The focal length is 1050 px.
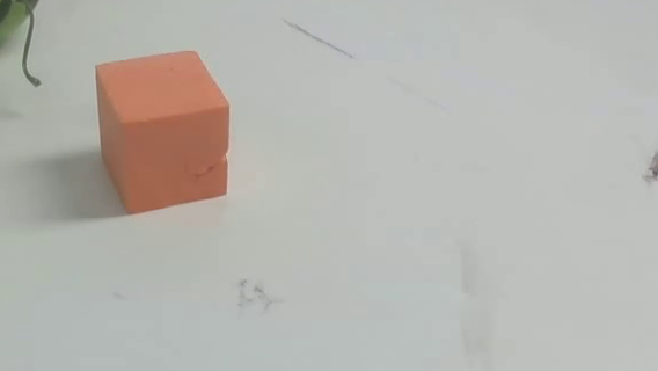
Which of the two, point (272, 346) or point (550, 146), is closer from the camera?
point (272, 346)

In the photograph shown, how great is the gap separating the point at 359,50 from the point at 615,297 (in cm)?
14.4

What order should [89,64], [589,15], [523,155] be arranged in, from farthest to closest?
[589,15]
[89,64]
[523,155]

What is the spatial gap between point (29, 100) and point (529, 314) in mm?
186

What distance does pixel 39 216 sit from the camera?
0.315 meters

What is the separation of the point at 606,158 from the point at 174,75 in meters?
0.140

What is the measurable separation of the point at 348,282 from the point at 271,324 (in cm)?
2.7

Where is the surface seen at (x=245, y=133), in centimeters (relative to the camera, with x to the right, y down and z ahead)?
(-2.8, -1.7, 35.3)

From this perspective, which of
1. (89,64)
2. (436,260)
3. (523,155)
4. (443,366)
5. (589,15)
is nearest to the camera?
(443,366)

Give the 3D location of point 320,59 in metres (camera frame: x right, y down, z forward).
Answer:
(-0.004, -0.045, 0.392)

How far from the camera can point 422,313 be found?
29.0 centimetres

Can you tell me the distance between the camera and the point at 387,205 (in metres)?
0.327

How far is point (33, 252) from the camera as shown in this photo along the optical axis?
11.85 inches

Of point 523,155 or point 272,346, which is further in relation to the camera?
point 523,155

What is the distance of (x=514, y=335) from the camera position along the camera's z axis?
286mm

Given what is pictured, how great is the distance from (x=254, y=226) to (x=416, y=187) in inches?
2.12

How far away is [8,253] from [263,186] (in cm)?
8.2

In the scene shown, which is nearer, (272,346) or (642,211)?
(272,346)

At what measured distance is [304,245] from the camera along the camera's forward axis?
31.0 cm

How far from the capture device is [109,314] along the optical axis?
11.10 inches

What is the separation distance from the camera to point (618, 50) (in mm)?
404

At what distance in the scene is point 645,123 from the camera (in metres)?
0.367

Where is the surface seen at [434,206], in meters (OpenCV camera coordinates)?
(0.032, 0.007, 0.327)
